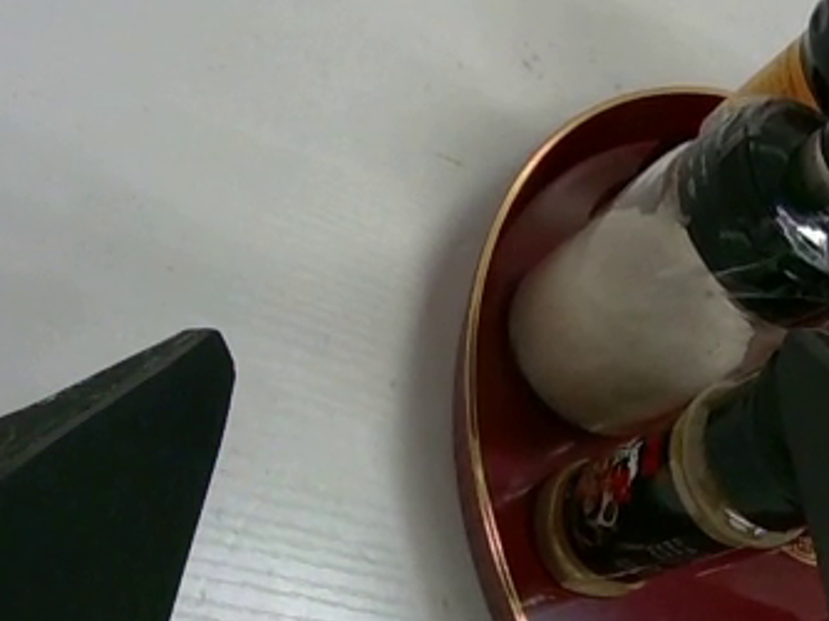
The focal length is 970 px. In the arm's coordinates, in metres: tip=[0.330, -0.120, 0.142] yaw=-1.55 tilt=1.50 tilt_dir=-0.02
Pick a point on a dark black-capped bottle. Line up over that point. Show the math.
Dark black-capped bottle: at (661, 493)
Going straight down, the gripper lands at: (235, 563)
Error right in the image: about 0.083 m
Error up in the image: about 0.014 m
Image right, in the arm's axes = (cos(yaw), sin(yaw)) = (cos(-1.55), sin(-1.55)) = (0.021, -1.000)
Image up, in the arm's axes = (-sin(yaw), cos(yaw)) = (1.000, 0.021)
Move = error right * image right + error up * image up = 0.083 * (0.021, -1.000) + 0.014 * (1.000, 0.021) = (0.016, -0.083) m
Goal = tip + move = (0.330, -0.120) + (0.016, -0.083) = (0.346, -0.203) m
Length of the move = sqrt(0.016^2 + (-0.083)^2) = 0.085 m
Lined up to begin with (within 0.02 m)? 0.085 >= 0.02, so no
